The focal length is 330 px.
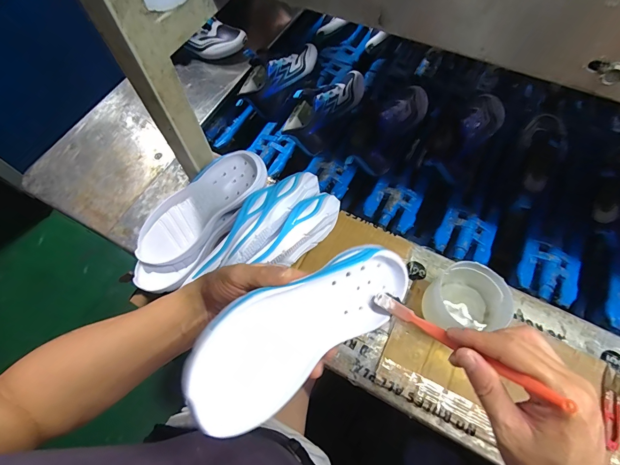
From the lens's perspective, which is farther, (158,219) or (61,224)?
(61,224)

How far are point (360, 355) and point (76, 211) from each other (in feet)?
1.787

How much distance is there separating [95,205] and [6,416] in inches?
14.86

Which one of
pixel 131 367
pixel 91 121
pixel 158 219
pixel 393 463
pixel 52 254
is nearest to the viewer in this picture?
pixel 131 367

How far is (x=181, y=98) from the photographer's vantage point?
41.8 cm

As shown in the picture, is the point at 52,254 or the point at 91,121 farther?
the point at 52,254

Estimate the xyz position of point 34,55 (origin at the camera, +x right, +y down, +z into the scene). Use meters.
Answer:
(-0.977, -0.627, 1.179)

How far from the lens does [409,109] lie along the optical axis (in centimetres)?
66.1

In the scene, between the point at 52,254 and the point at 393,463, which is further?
the point at 52,254

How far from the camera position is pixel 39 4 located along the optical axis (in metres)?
1.094

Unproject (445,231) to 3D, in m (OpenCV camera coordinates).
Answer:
(0.242, -0.002, 0.591)

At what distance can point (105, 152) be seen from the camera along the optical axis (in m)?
0.649

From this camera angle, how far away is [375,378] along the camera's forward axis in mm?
455

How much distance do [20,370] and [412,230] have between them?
729 millimetres

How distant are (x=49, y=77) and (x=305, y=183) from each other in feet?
4.391

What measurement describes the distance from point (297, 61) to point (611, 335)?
748 mm

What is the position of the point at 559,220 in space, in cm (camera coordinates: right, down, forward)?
(45.6, -2.1, 60.6)

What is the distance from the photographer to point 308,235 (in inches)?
19.06

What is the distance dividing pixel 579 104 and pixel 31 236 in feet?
6.165

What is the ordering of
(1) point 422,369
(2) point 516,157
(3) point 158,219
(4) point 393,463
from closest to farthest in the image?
(1) point 422,369
(3) point 158,219
(2) point 516,157
(4) point 393,463

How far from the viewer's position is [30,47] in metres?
1.149

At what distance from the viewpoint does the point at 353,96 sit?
691 mm

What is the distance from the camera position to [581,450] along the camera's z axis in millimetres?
209
